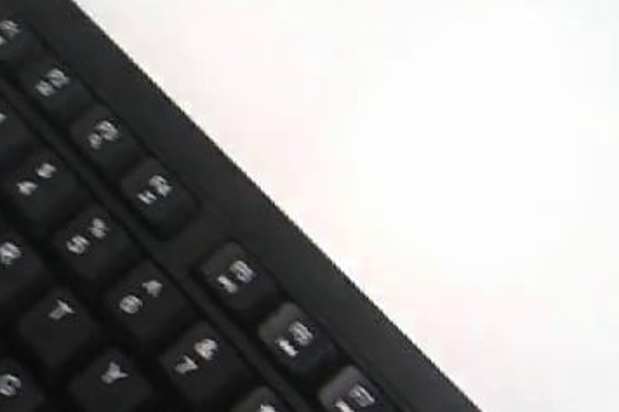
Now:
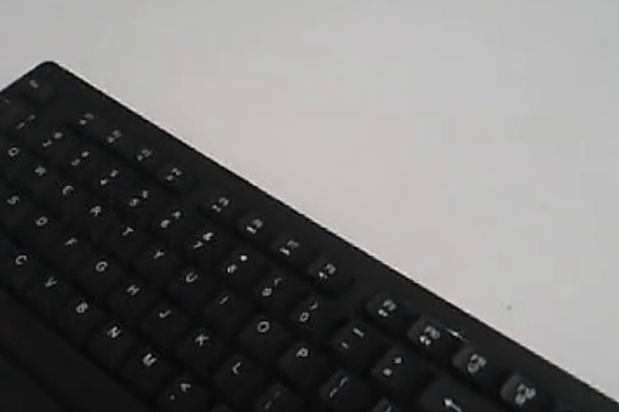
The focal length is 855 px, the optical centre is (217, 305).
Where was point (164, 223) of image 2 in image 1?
[122, 294]
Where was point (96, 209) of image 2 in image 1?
[4, 244]
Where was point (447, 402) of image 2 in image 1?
out of view
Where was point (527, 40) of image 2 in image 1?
out of view
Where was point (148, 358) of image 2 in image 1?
out of view
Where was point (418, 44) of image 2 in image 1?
out of view
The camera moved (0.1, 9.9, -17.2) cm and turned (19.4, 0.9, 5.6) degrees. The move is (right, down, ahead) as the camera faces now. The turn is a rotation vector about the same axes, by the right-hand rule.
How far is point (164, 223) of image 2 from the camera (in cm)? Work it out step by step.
In image 1: (122, 294)
Lens distortion: small
With the camera's turn undone = (122, 294) rotated by (-19.4, -0.9, -5.6) degrees = (117, 605)
Disparity in y = 605 − 223 = 382 px
Pixels from centre = 605 − 305 = 300 px
Depth = (focal length × move down − pixels from centre × move ahead) ÷ disparity = (855 × 9.9 − 300 × (-17.2)) ÷ 382 = (8464.5 − (-5160)) ÷ 382 = 13624.5 ÷ 382 = 35.7 cm
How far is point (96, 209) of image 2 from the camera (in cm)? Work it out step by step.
In image 1: (4, 244)
Lens distortion: small
With the camera's turn undone = (4, 244) rotated by (-19.4, -0.9, -5.6) degrees = (-9, 562)
Disparity in y = 562 − 209 = 353 px
Pixels from centre = 562 − 305 = 257 px
Depth = (focal length × move down − pixels from centre × move ahead) ÷ disparity = (855 × 9.9 − 257 × (-17.2)) ÷ 353 = (8464.5 − (-4420.4)) ÷ 353 = 12884.9 ÷ 353 = 36.5 cm
